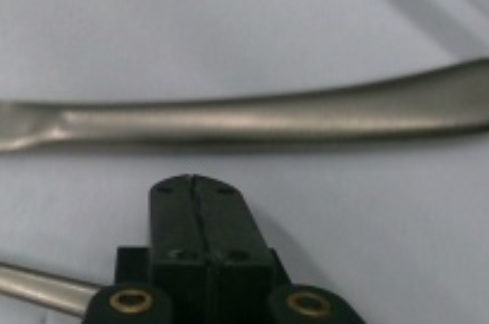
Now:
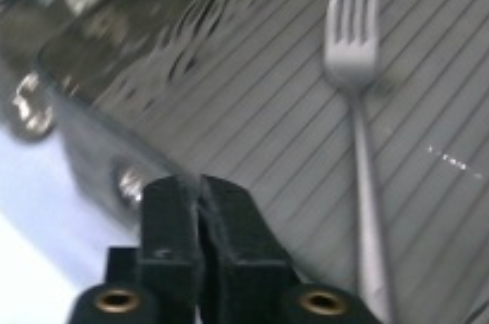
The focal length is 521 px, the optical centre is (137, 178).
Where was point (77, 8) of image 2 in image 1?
out of view
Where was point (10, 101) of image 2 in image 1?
out of view
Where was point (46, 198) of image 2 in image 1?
out of view
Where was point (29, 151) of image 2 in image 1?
out of view
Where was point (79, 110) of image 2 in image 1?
out of view
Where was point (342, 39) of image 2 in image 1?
out of view
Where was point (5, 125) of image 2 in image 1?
out of view
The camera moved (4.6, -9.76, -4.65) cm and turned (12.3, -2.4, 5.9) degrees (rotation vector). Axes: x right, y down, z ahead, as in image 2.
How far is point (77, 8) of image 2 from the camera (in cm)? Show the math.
Same point in image 1: out of view, so can't triangulate
Depth by eye ≈ 19.8 cm
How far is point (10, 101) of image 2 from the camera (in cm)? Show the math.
Same point in image 1: out of view, so can't triangulate
Depth by eye ≈ 21.1 cm
